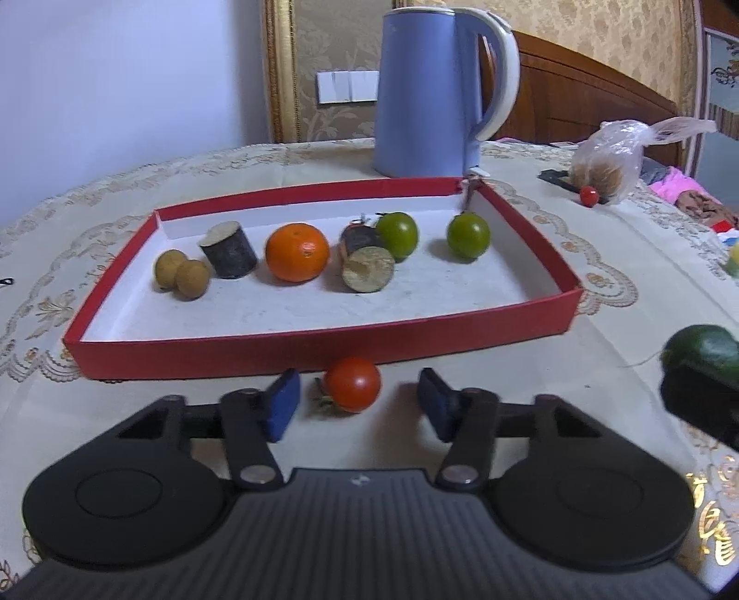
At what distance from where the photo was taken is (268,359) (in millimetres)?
163

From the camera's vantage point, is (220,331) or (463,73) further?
(463,73)

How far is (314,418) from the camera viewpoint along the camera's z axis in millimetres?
153

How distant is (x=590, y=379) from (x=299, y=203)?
0.896 feet

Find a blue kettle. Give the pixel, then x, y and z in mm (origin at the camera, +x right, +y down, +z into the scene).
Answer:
(439, 87), at (93, -238, 345)

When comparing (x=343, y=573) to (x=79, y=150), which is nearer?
(x=343, y=573)

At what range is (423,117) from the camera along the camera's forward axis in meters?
0.37

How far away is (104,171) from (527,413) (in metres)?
1.12

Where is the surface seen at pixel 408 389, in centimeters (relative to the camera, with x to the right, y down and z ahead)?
(2.4, 4.9, 16.6)

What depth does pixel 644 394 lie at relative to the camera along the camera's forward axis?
0.470ft

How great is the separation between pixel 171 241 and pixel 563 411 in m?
0.34

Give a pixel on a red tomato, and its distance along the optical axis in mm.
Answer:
(352,384), 147 mm

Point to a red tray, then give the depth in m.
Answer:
(324,343), 0.159 m

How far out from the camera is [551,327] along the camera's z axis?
181 mm

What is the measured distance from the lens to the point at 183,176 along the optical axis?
47.9 centimetres

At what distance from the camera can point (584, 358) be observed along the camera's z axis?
17.3 centimetres

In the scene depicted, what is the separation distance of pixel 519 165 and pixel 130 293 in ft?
1.85

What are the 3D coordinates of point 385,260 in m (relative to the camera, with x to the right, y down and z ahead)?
(0.017, -0.020, 0.218)

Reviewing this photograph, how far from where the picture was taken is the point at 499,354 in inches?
7.09

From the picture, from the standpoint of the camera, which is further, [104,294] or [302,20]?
[302,20]
